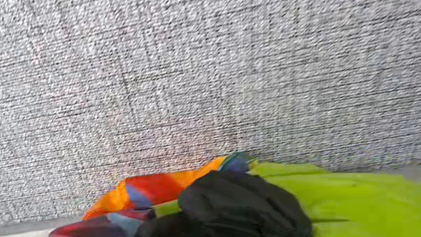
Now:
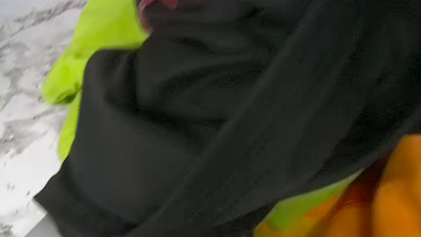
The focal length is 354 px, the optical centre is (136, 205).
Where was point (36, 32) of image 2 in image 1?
out of view
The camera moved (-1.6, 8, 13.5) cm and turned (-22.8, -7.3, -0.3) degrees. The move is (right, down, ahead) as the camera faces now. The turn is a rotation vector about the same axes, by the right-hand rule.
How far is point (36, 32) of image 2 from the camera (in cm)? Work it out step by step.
Same point in image 1: out of view, so can't triangulate
Depth by eye ~ 41.2 cm
